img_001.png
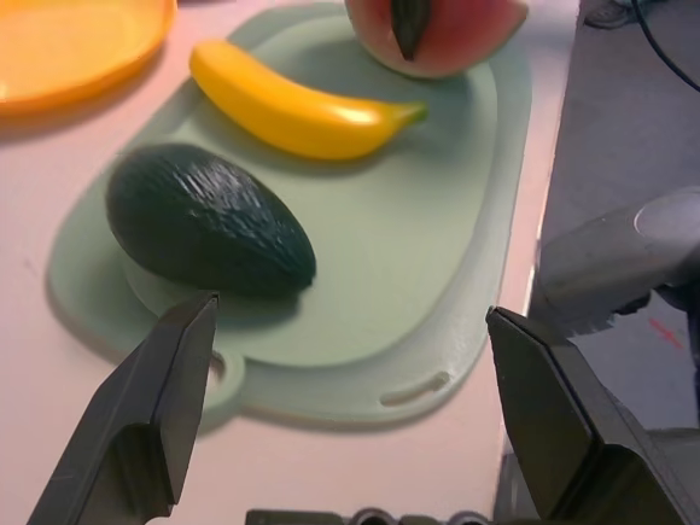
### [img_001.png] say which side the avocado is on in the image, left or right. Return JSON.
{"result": "left"}

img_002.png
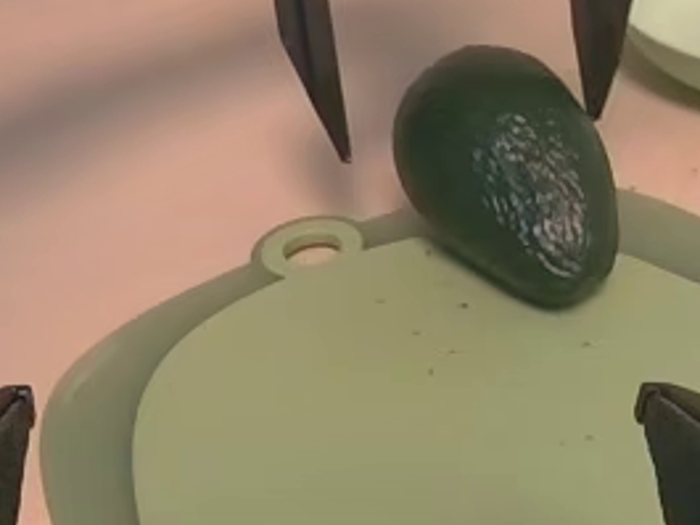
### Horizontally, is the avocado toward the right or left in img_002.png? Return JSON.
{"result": "right"}

